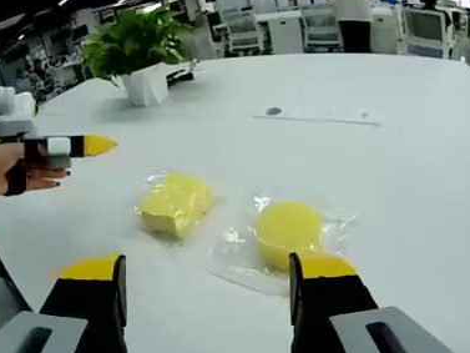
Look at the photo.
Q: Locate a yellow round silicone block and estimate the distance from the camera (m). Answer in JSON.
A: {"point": [289, 228], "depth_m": 0.259}
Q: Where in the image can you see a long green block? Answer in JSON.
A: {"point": null}
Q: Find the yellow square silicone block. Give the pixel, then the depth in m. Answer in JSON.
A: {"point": [176, 203], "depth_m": 0.340}
